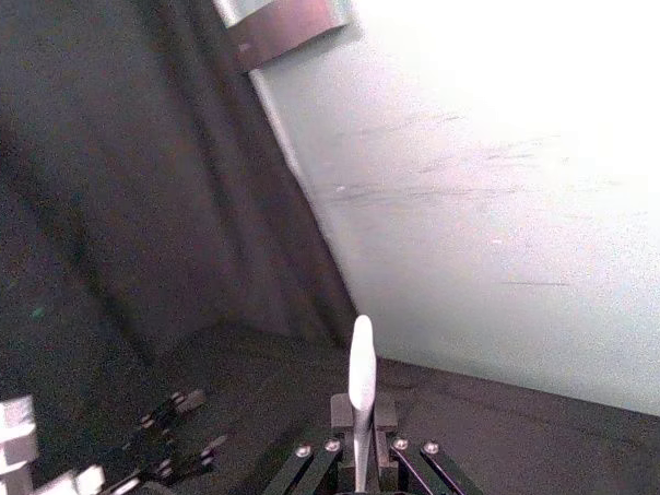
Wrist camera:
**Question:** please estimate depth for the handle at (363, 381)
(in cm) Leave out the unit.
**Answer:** 14.7

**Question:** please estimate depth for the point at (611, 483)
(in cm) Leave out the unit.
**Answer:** 38.8

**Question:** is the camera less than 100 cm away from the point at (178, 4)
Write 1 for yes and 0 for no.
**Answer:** 1

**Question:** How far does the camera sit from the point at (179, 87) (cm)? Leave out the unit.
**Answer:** 87.0

